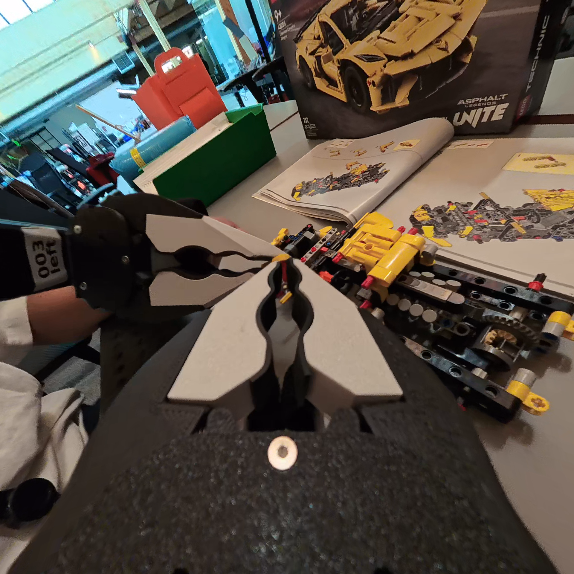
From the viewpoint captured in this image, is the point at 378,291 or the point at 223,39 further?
the point at 223,39

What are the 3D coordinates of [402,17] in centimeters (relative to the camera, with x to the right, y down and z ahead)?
(13.8, -32.0, 28.7)

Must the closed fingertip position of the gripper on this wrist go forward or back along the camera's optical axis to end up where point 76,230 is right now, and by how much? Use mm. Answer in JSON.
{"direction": "forward", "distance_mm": 19}

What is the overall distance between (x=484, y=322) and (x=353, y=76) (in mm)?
420

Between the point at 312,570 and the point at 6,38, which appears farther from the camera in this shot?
the point at 6,38

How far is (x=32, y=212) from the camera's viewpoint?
1.18 m

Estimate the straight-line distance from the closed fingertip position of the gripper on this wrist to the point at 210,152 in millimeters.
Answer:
441

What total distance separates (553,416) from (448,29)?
1.242 feet

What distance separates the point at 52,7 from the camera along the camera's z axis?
153.70 inches

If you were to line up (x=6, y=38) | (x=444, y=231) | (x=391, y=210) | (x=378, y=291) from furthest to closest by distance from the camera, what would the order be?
1. (x=6, y=38)
2. (x=391, y=210)
3. (x=444, y=231)
4. (x=378, y=291)

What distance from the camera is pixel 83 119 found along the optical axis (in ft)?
15.08

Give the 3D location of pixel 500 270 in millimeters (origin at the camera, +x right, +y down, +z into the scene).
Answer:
(162, -12, 183)

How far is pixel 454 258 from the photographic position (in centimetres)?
20.4

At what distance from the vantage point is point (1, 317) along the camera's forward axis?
29.4 centimetres

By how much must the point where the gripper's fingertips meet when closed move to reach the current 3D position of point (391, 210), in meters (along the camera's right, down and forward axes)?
(0.120, -0.072, 0.122)

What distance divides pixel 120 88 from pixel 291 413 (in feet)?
13.78

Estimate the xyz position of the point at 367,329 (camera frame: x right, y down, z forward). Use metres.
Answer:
(0.029, 0.015, 0.085)

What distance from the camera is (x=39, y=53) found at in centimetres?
402.0

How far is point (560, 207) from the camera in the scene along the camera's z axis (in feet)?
0.64

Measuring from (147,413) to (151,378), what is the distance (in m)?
0.01

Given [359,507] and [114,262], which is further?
[114,262]

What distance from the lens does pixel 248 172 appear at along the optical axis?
55.2 centimetres

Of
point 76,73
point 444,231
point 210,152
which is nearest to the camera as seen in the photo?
point 444,231

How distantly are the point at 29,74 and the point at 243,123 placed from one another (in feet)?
21.04

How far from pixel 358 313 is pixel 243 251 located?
0.296 ft

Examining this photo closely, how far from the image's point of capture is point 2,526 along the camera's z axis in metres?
0.18

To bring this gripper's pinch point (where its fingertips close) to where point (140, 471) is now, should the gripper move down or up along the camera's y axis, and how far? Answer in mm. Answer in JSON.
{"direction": "down", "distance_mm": 51}
